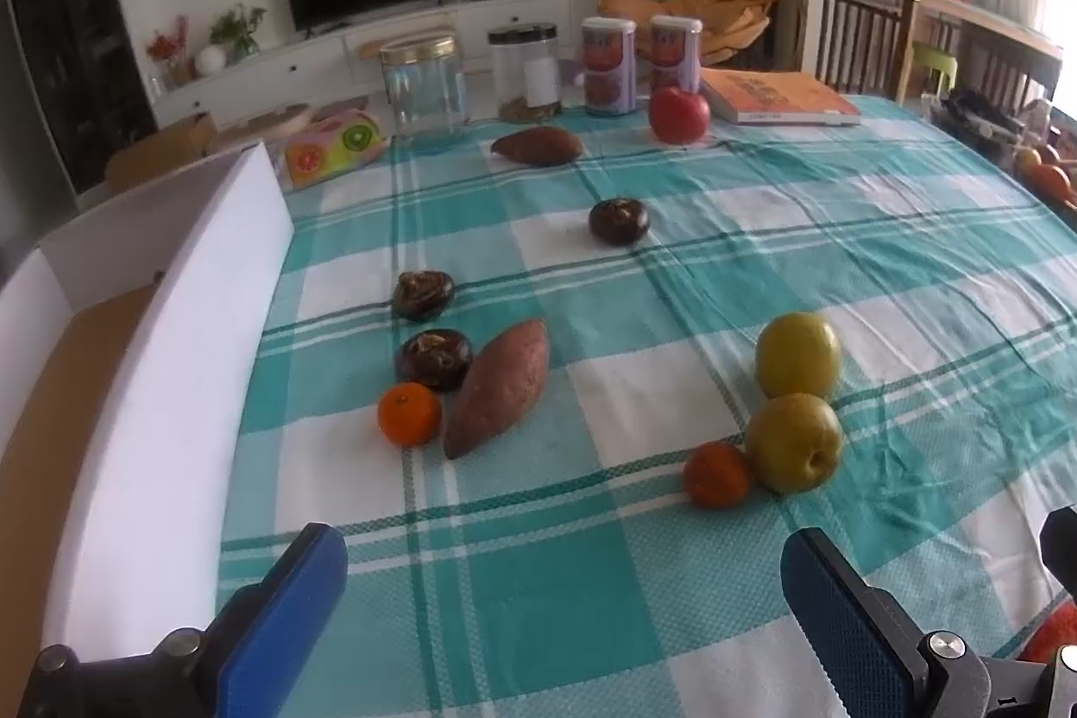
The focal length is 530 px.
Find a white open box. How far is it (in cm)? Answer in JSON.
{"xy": [136, 360], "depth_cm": 19.2}
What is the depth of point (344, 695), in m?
0.187
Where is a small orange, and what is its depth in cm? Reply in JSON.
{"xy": [716, 474], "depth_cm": 22.9}
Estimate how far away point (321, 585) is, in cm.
9.7
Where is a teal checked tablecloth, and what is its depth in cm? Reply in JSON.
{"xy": [568, 636], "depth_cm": 20.5}
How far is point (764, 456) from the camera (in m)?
0.229
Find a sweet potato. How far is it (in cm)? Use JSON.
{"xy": [499, 387], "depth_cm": 26.3}
